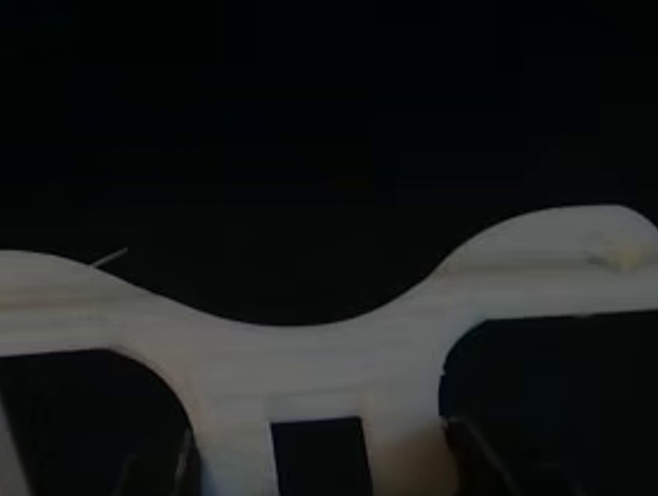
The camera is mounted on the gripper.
Prompt: Could you work out the distance between the point at 482,260 and the point at 119,201? Answer in cm.
Response: 55.6

Prompt: Depth of the point at 600,372 minus depth of the point at 494,464? Answer in cm.
Response: 58.5

Prompt: Quick one: the point at 119,201 nearer the lens than the point at 253,336?
Response: no

